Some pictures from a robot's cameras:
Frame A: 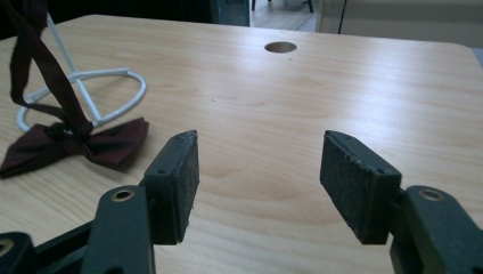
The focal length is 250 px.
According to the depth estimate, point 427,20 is 114 centimetres from the camera.
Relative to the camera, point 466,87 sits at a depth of 26 centimetres.
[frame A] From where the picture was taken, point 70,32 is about 52 centimetres away.
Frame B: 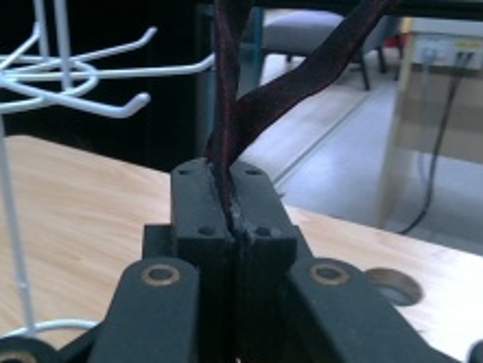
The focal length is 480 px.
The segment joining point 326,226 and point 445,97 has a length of 105 centimetres.
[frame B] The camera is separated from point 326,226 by 49 centimetres.
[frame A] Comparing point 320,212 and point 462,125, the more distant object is point 462,125.
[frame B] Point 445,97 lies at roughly 139 centimetres from the camera.
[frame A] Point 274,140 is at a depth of 22 centimetres.
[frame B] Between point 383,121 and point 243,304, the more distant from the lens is point 383,121.
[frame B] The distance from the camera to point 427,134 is 145 centimetres.
